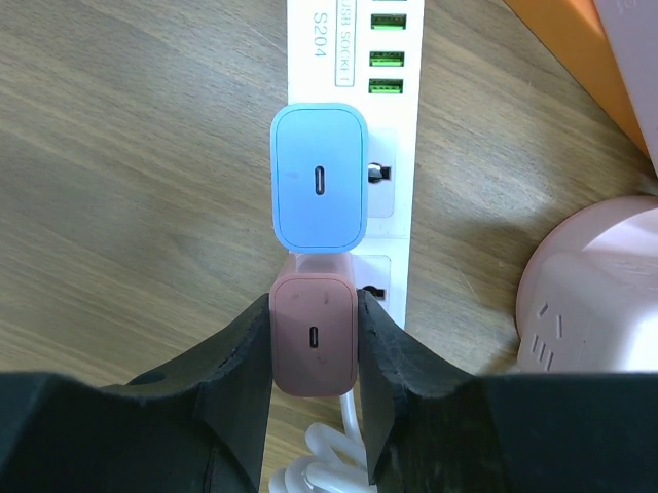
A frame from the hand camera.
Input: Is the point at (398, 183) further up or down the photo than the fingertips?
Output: up
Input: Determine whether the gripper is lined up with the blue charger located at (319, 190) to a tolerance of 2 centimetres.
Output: no
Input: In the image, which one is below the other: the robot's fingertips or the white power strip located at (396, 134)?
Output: the robot's fingertips
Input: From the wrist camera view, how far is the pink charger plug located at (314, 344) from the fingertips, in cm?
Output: 2.5
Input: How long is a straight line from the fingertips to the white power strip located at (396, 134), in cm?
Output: 6.8
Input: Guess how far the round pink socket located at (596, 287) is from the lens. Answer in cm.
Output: 12.6
